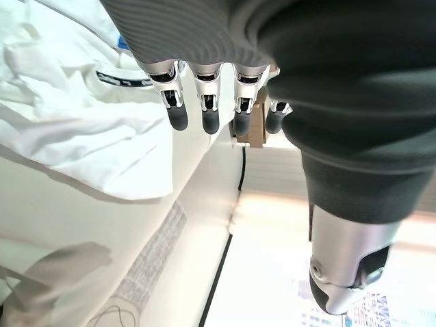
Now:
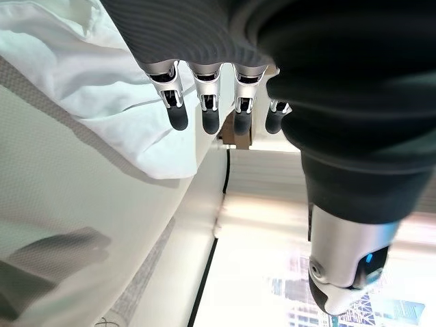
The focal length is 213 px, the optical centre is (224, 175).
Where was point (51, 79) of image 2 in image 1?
[19, 144]
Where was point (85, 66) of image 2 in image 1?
[43, 132]
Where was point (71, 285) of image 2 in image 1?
[62, 287]
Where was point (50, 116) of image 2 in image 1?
[25, 166]
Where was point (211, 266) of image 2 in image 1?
[225, 262]
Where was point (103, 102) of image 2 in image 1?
[64, 154]
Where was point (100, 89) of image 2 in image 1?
[60, 145]
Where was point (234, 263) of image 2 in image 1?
[248, 259]
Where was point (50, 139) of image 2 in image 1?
[27, 182]
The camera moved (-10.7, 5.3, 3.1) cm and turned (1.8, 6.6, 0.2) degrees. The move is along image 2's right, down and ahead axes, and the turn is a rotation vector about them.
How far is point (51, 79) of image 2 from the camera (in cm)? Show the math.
Same point in image 1: (19, 144)
Lens distortion: small
Corrected for the turn = (19, 144) rotated by (-1.8, -6.6, -0.2) degrees = (-33, 148)
Disparity in x = -33 − 51 = -84 px
Pixels from centre = -33 − 224 = -257 px
Depth = (focal length × move right − pixels from centre × move ahead) / disparity = (213 × (-10.7) − (-257) × 3.1) / (-84) = (-2279.1 − (-796.7)) / (-84) = -1482.4 / (-84) = 17.6 cm
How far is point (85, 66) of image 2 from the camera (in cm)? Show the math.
Same point in image 1: (43, 132)
Lens distortion: small
Corrected for the turn = (43, 132) rotated by (-1.8, -6.6, -0.2) degrees = (-3, 135)
Disparity in x = -3 − 85 = -88 px
Pixels from centre = -3 − 224 = -227 px
Depth = (focal length × move right − pixels from centre × move ahead) / disparity = (213 × (-10.7) − (-227) × 3.1) / (-88) = (-2279.1 − (-703.7)) / (-88) = -1575.4 / (-88) = 17.9 cm
